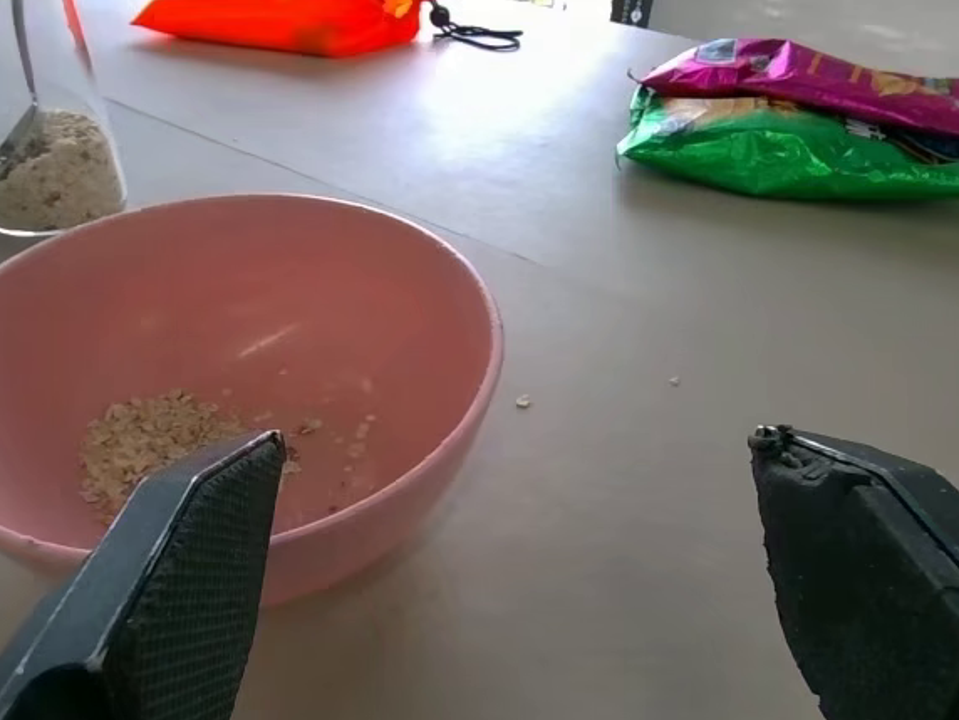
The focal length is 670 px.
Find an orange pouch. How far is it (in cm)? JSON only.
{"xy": [331, 27], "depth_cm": 48.5}
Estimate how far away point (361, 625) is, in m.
0.17
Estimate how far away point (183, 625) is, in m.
0.07
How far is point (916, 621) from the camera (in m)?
0.06
